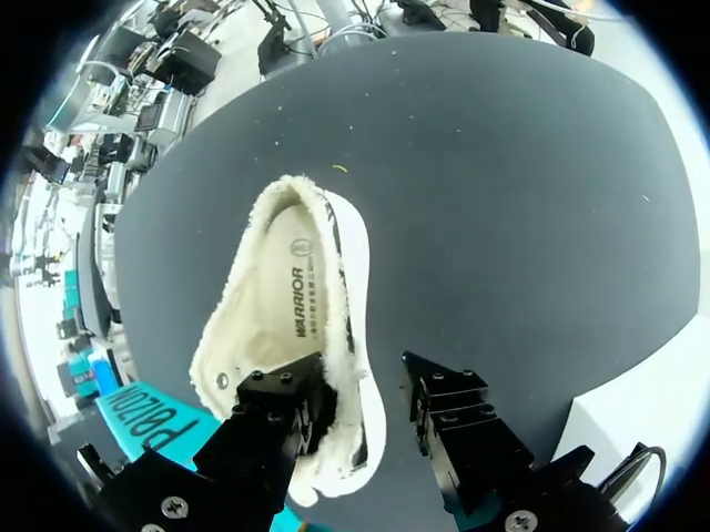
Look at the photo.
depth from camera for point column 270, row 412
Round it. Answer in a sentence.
From the lens, point column 270, row 412 is about 7 centimeters away.
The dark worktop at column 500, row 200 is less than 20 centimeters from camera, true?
yes
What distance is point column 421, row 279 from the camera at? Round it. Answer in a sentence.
The distance between the lens and point column 421, row 279 is 16 centimeters.
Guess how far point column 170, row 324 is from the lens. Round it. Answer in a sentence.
The camera is separated from point column 170, row 324 by 25 centimeters.
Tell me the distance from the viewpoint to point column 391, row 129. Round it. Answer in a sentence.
In camera coordinates, point column 391, row 129 has a depth of 16 centimeters.
